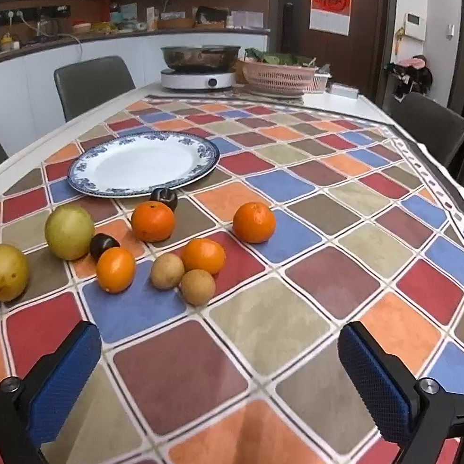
Which side edge of the image is the blue-and-white plate at (126, 166) not close to, left or right?
Answer:
right
Which side of centre would the blue-and-white plate at (126, 166) appear on in a copy of this photo wrongly mirrored left-to-right once, left or right?
Answer:
right
